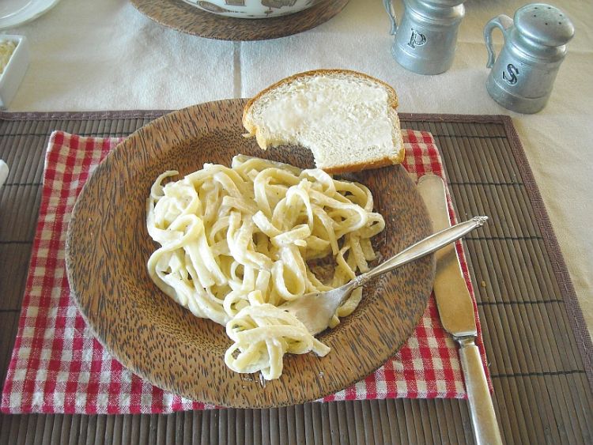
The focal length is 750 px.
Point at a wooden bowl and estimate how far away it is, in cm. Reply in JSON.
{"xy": [202, 340], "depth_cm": 52.5}
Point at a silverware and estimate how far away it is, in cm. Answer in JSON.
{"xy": [332, 299], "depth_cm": 53.3}
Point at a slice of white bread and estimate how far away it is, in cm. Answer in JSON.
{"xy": [330, 118], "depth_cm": 62.6}
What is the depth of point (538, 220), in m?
0.669
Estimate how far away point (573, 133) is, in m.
0.765
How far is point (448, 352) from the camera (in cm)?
56.5
